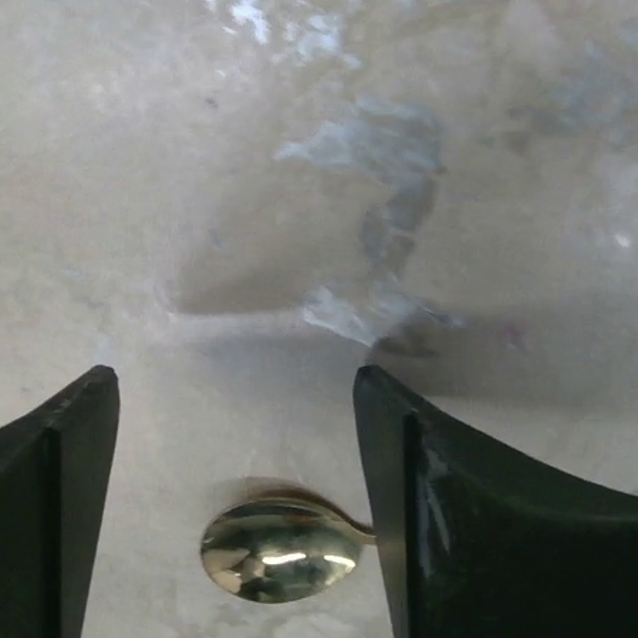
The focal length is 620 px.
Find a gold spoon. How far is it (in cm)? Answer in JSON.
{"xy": [283, 543], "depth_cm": 17.6}
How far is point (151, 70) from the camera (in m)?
0.133
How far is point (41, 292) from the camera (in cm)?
17.6
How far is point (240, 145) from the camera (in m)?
0.135
